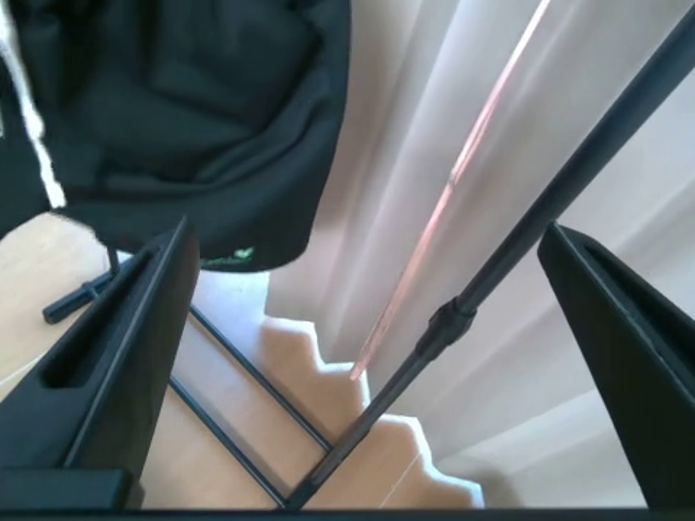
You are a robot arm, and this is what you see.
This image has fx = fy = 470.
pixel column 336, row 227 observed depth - 902 millimetres
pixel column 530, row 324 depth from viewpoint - 729 millimetres
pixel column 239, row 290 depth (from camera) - 1276 millimetres
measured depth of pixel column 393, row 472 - 1117 millimetres
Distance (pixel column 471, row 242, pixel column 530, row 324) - 170 millimetres
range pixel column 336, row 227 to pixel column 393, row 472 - 624 millimetres
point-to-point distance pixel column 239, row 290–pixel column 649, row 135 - 1030 millimetres
